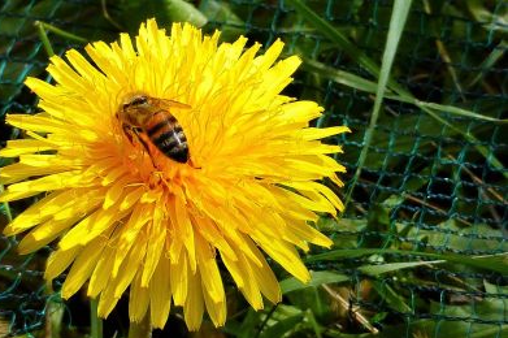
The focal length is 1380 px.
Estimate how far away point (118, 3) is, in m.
0.272
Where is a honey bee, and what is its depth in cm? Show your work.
Pixel: (153, 125)
Opposite edges: (124, 98), (190, 160)
Size in pixels = √((190 − 124)² + (160 − 98)²) = 91 px
Physical size ≈ 1.2 cm
Distance = focal length × physical size / size in pixels = 1380 × 1.2 / 91 = 18.2 cm
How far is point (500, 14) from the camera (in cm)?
26.9
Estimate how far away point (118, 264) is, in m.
0.184
